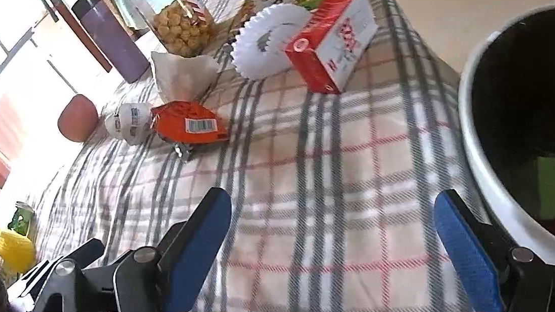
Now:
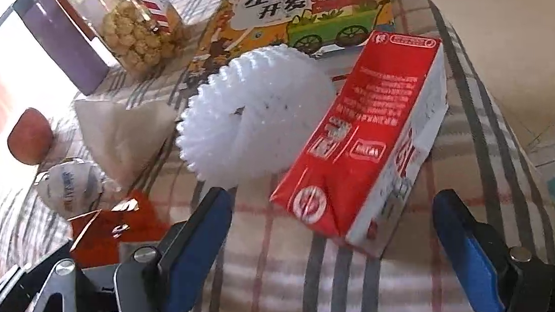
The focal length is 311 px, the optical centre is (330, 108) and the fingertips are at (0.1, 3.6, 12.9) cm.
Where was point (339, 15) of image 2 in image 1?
out of view
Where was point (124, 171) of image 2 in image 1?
[184, 96]
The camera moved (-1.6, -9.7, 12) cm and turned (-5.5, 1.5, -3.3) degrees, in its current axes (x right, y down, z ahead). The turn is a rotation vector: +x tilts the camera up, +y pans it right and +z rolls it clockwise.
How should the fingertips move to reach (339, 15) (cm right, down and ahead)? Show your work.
Same point in image 1: out of view, so can't triangulate
Depth by eye ~ 20.3 cm
Right of the camera = (x - centre x) * depth / focal length = (339 - 330) * 20.3 / 311 = 0.6 cm
Down from the camera = (y - centre y) * depth / focal length = (15 - 108) * 20.3 / 311 = -6.1 cm
Offset = (right, down, depth) - fingertips = (0.6, -6.1, 20.3) - (0.1, 3.6, 12.9) = (0.5, -9.7, 7.4) cm
Between the fingers? no
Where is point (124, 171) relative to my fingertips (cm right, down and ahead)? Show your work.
Same point in image 1: (184, 96)
Lens distortion: too large to triangulate
Depth by eye ~ 18.6 cm
Right of the camera ~ -14.9 cm
Down from the camera ~ 4.6 cm
Offset = (right, down, depth) - fingertips = (-14.9, 4.6, 18.6) - (0.1, 3.6, 12.9) = (-15.0, 1.0, 5.7) cm
Between the fingers? no
